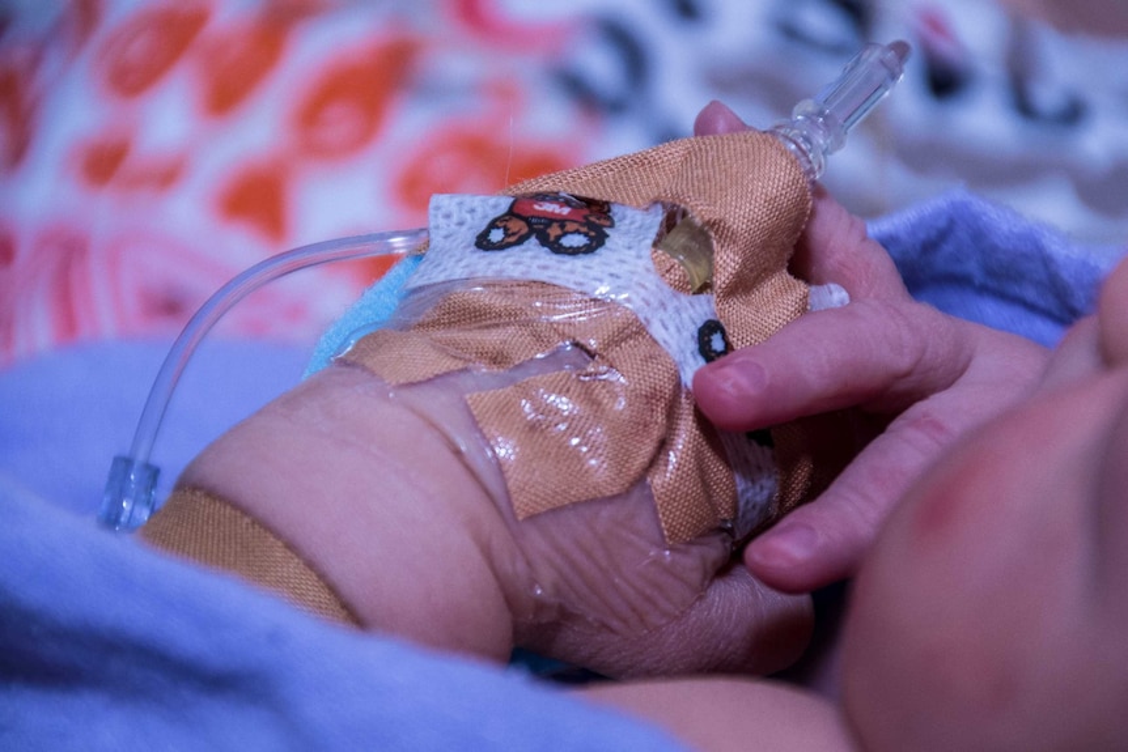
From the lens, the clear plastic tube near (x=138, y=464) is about 7.9 inches away.
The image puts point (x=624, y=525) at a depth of 7.0 inches.
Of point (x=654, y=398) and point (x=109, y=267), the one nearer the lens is point (x=654, y=398).
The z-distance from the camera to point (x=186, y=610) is 5.8 inches.
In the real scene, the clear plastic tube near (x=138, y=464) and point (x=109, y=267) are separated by 3.2 inches, point to point.
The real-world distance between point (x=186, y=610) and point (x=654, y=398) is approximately 2.2 inches.
